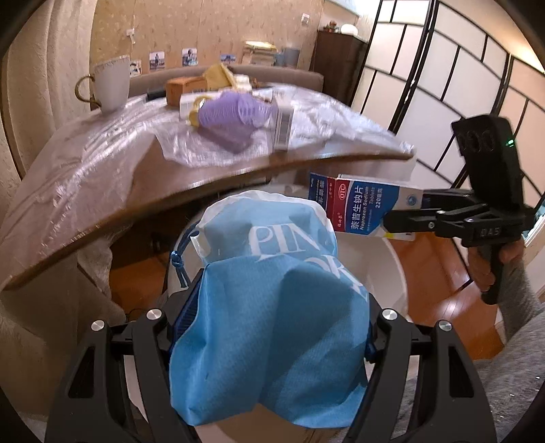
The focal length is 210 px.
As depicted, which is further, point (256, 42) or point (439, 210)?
point (256, 42)

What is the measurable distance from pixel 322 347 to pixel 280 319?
21mm

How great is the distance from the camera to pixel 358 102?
5.211ft

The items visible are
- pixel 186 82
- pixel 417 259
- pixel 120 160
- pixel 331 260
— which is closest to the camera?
pixel 331 260

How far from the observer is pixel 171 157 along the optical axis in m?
0.18

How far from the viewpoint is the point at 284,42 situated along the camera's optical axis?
4.497 ft

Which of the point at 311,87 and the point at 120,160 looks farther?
the point at 311,87

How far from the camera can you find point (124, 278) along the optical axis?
0.78 m

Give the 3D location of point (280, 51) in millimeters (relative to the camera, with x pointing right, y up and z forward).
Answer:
(91, 1521, 1413)

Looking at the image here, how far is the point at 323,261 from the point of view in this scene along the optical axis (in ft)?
0.31

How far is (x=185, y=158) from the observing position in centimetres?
18.0

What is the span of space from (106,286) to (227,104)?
687mm

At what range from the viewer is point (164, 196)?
14.6cm

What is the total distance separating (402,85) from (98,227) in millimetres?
1747

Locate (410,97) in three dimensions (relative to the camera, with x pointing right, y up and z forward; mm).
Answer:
(987, 874, 1027)

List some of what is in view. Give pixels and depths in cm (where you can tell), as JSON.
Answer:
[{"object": "wooden table", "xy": [211, 177], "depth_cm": 16.7}, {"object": "purple hair roller", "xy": [235, 112], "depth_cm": 20.8}, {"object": "round white bin", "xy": [392, 269], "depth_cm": 23.8}, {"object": "small brown box", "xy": [186, 89], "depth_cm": 27.7}, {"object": "folding screen", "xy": [460, 102]}, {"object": "white mug", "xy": [112, 82]}]

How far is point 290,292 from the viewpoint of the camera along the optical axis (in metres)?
0.08

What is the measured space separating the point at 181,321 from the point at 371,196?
0.539ft
